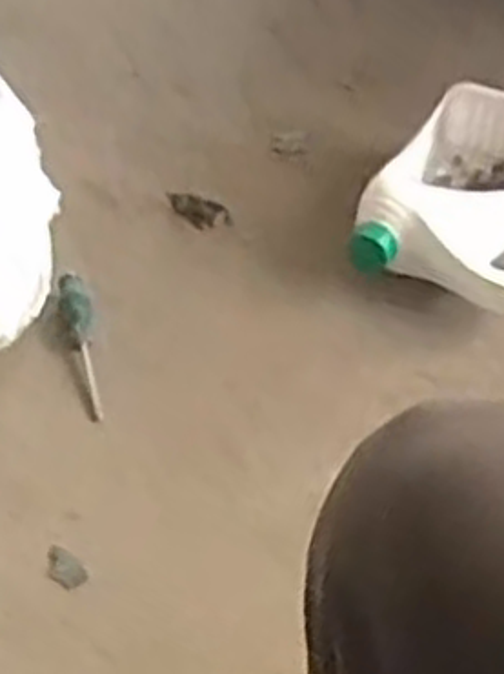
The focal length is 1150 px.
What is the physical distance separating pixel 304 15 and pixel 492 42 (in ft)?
0.91

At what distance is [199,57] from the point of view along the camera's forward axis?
5.277ft

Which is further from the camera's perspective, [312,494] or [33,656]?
[312,494]

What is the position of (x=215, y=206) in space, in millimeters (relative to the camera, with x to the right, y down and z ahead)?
(-42, -143, 1318)

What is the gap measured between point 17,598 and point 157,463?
19.2cm

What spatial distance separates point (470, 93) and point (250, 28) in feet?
1.46

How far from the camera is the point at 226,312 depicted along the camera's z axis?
1.20 m

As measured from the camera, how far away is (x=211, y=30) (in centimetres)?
169.4

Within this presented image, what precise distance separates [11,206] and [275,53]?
54.4 centimetres

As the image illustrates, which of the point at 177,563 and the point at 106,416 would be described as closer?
the point at 177,563

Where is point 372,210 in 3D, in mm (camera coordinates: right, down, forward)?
(121, -125, 1204)

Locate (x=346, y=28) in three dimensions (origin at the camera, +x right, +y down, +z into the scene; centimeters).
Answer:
(12.6, -41.4, 164.4)

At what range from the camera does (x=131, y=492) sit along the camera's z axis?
986 millimetres

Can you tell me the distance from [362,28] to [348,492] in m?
1.35

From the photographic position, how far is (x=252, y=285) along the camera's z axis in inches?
48.74

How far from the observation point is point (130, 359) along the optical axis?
1112mm

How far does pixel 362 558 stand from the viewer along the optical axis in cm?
35.8

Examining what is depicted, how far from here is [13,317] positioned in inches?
43.32

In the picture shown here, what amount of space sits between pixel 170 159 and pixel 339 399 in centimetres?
43.2

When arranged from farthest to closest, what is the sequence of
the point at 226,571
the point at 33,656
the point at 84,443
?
1. the point at 84,443
2. the point at 226,571
3. the point at 33,656

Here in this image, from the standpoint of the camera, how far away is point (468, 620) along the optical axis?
34.4 cm

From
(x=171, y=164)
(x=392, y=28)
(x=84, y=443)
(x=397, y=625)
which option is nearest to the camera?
(x=397, y=625)
